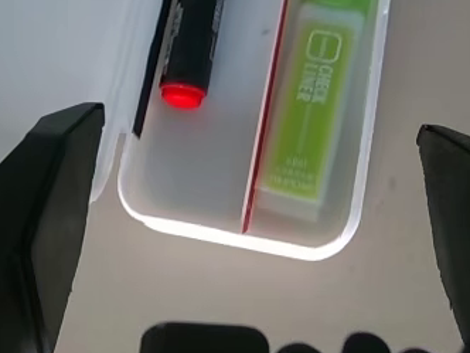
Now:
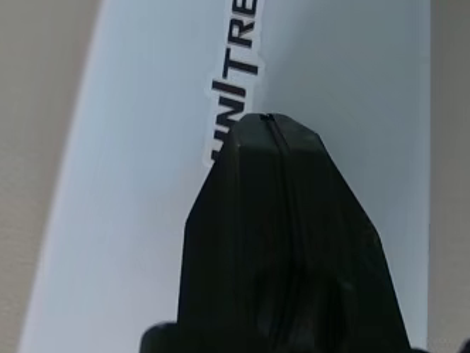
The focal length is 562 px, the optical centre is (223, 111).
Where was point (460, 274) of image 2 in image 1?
[419, 107]
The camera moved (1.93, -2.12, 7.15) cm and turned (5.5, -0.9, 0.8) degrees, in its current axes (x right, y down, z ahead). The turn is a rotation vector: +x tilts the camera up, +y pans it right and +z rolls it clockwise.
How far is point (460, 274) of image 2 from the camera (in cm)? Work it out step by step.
In image 1: (419, 107)
Lens distortion: small
With the camera's turn undone = (419, 107) rotated by (-5.5, 0.9, -0.8) degrees = (430, 158)
Disparity in y = 158 − 274 = -116 px
Pixels from centre = 158 − 111 = 47 px
Depth = (focal length × move down − pixels from centre × move ahead) / disparity = (562 × (-2.12) − 47 × 7.15) / (-116) = (-1191.44 − 336.05) / (-116) = -1527.49 / (-116) = 13.2 cm
